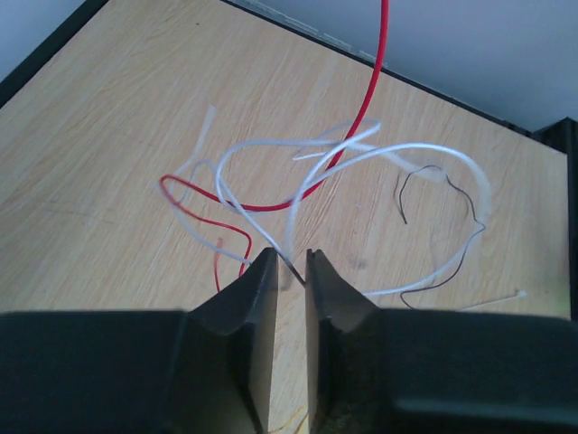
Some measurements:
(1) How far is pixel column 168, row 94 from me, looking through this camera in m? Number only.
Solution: 0.431
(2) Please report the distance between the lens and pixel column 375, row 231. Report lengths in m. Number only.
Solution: 0.417
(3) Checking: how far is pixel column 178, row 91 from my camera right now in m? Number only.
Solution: 0.436
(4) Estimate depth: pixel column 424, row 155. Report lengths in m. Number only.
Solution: 0.480
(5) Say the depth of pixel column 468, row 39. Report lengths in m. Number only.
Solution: 0.520
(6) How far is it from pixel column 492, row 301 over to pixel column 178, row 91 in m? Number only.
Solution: 0.456
